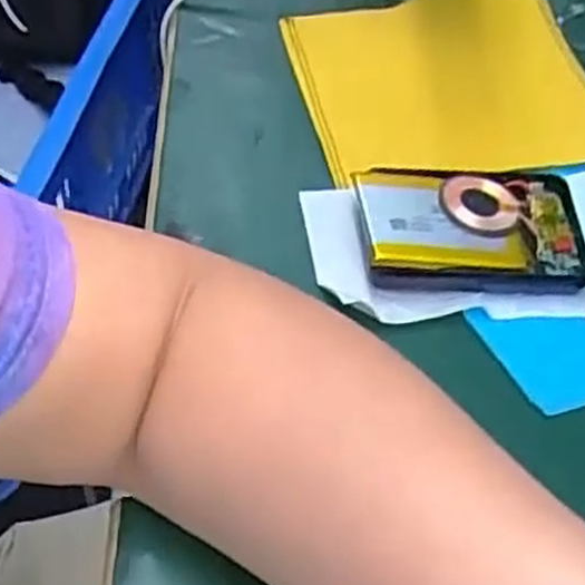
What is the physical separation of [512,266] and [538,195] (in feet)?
0.18

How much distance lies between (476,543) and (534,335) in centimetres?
20.2

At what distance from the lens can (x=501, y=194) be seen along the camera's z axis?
0.46 m

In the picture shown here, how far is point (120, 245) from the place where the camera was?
0.31m

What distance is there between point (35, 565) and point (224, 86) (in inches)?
11.86

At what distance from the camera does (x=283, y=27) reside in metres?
0.56

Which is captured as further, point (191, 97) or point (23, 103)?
point (23, 103)

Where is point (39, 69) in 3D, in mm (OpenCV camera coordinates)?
(-232, -204, 813)

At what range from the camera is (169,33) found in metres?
0.55

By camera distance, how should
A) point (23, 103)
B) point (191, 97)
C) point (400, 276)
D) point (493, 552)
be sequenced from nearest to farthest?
point (493, 552)
point (400, 276)
point (191, 97)
point (23, 103)

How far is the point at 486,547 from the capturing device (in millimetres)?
235

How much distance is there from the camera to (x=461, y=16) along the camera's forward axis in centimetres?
56.3

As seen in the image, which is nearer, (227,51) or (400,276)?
(400,276)

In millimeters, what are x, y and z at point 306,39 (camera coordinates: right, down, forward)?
(8, -158, 569)

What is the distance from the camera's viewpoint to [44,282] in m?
0.25

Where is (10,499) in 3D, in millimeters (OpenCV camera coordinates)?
(-187, 137, 563)

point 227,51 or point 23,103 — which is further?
point 23,103

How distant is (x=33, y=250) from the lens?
0.830 feet

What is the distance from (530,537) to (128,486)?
15.5cm

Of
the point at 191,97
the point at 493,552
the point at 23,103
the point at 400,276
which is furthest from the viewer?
the point at 23,103

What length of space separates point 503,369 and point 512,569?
18.6 centimetres

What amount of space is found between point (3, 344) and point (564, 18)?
0.47 m

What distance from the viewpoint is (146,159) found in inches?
29.71
